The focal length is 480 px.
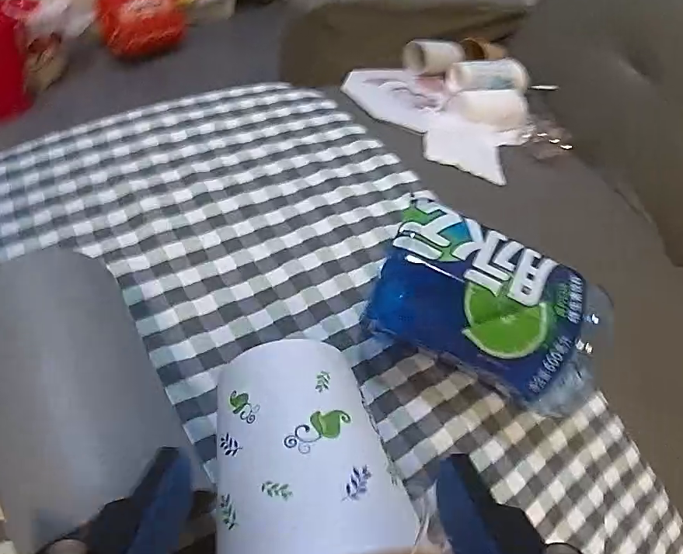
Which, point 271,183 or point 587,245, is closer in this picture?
point 271,183

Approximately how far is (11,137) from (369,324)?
121.1 cm

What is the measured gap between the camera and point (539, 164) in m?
0.78

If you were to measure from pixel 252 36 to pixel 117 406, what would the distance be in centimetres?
165.2

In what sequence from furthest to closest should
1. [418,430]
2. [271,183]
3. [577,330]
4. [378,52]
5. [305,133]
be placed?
1. [378,52]
2. [305,133]
3. [271,183]
4. [418,430]
5. [577,330]

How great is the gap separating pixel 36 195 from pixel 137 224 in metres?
0.07

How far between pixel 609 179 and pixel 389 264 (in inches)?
33.41

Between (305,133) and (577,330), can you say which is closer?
(577,330)

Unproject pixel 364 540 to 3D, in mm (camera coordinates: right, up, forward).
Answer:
(7, -65, 106)

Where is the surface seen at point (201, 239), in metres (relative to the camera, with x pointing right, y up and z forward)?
(-0.073, 0.021, 0.243)

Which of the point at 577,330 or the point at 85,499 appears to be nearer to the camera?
the point at 85,499

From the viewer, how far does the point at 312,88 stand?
31.73 inches

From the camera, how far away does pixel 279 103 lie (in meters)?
0.34

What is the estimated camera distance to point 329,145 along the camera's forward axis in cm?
31.7

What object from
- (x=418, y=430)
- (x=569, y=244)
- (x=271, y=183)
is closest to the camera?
(x=418, y=430)

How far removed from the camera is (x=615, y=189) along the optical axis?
81.8cm

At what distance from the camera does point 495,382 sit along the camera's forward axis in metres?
0.20

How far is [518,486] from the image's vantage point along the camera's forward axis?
0.20 m

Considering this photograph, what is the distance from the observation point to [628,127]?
777 millimetres

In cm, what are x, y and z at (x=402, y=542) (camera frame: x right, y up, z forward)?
(1.7, -6.8, 11.0)

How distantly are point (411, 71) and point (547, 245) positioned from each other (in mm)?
442

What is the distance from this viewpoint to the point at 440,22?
853 millimetres

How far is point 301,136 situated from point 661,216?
2.530ft
